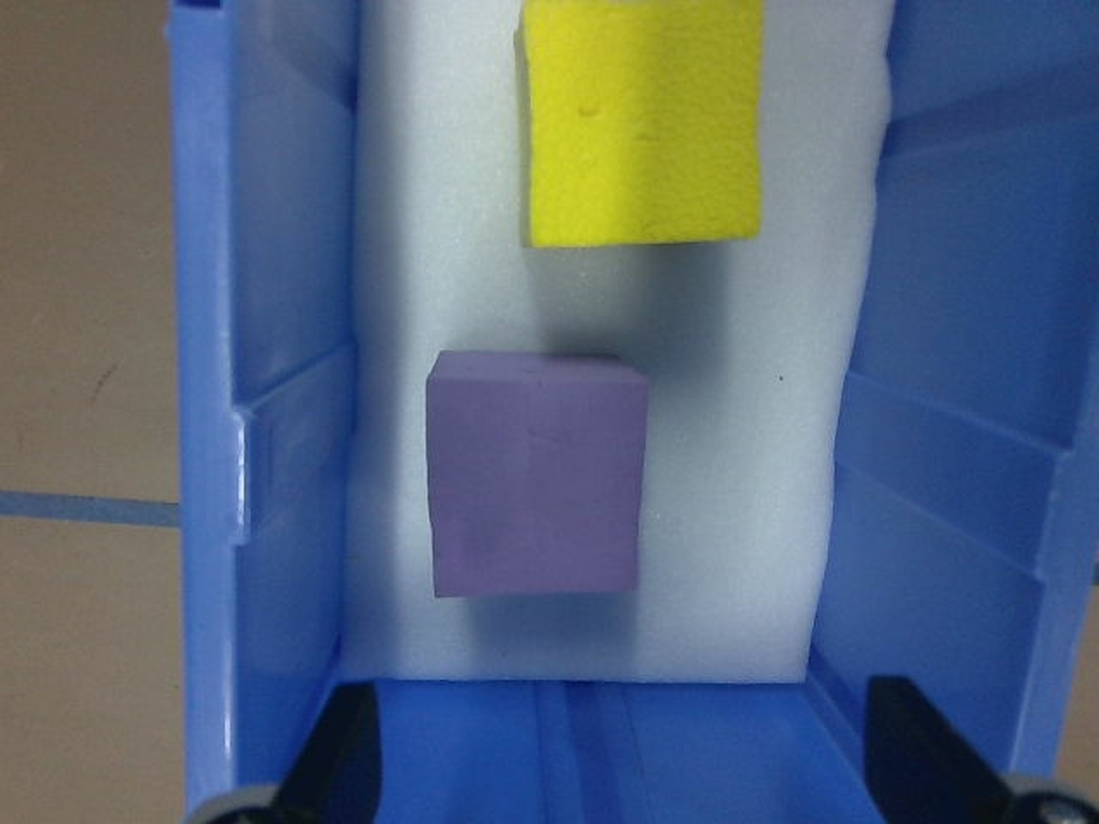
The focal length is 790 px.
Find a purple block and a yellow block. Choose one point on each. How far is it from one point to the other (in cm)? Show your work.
Purple block: at (536, 498), depth ≈ 21.4 cm
Yellow block: at (639, 121), depth ≈ 19.6 cm
Offset in the image plane ≈ 9.9 cm
Depth offset = 21.4 − 19.6 = 1.8 cm
Total distance = √(offset in the image plane² + depth offset²) = √(9.9² + 1.8²) = 10.1 cm
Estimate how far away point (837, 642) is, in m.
0.28
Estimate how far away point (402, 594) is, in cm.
27.8
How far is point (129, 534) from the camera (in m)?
0.30
